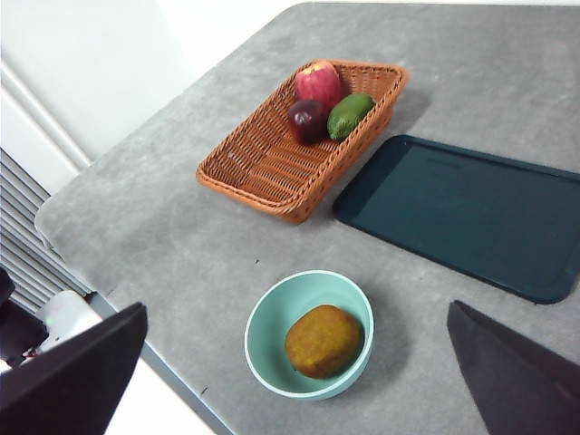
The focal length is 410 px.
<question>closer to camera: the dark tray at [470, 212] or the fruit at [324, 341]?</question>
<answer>the fruit</answer>
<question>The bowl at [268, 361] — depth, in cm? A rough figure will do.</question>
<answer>38 centimetres</answer>
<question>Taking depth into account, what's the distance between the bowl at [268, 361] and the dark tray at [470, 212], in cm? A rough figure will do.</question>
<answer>27 centimetres</answer>
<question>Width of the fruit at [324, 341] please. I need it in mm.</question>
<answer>69 millimetres</answer>
